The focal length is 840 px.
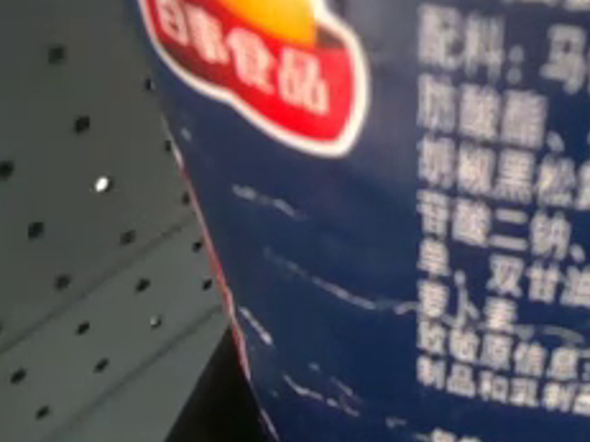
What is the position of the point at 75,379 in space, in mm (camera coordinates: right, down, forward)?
(-75, 56, 308)

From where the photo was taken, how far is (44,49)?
0.759 feet

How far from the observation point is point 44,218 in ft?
0.85

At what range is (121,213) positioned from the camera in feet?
0.92

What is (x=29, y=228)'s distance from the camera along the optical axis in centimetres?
26.2

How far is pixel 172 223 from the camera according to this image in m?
0.30

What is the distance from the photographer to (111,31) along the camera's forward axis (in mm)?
243

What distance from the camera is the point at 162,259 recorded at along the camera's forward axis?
1.010ft

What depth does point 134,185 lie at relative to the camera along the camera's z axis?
279mm

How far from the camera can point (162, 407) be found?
32.3cm
